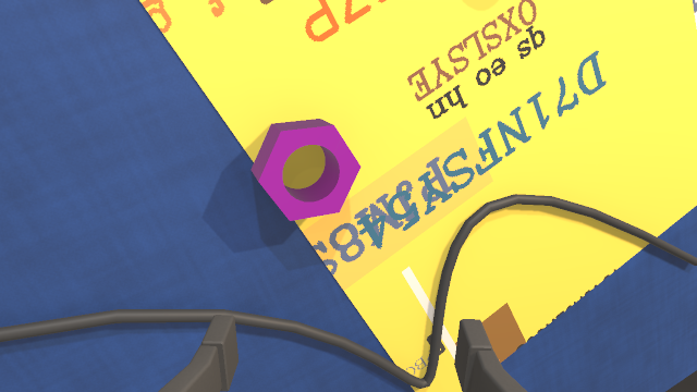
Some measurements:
[INFO] the point at (x=604, y=70) offset from fingertips (inches; use signs: + is right and down and forward): (6, -3, 5)
[INFO] lateral gap from the gripper to the point at (x=570, y=381) (inches; positive means right): 6
[INFO] the nut z-depth (inches): 8
[INFO] gripper-frame up/down to the point at (x=570, y=381) (inches; positive means down): 6
[INFO] lens-to-point at (x=508, y=294) distance (inches): 11
